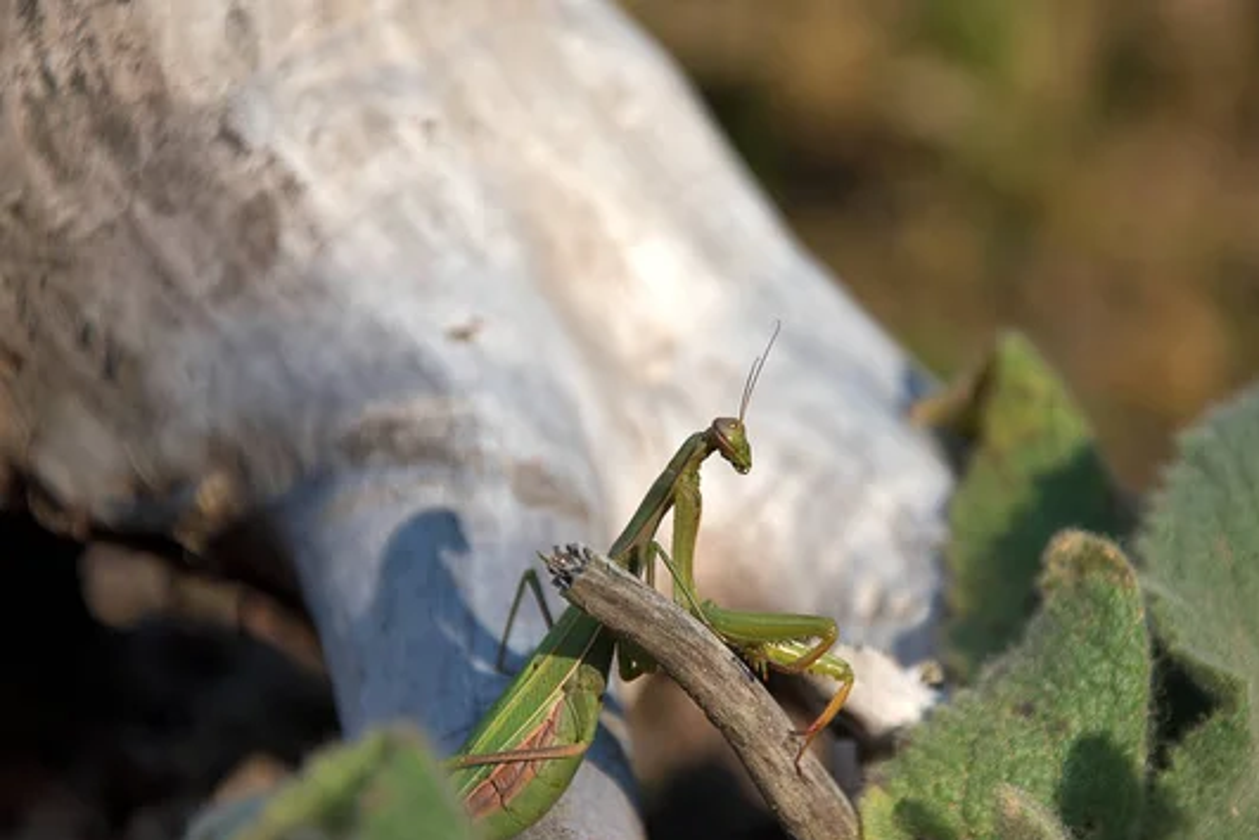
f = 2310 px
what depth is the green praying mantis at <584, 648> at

27.1 cm

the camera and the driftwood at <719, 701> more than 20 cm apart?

yes

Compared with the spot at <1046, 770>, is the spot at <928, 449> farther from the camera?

yes

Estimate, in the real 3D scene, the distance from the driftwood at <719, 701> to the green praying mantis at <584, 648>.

2.3 cm

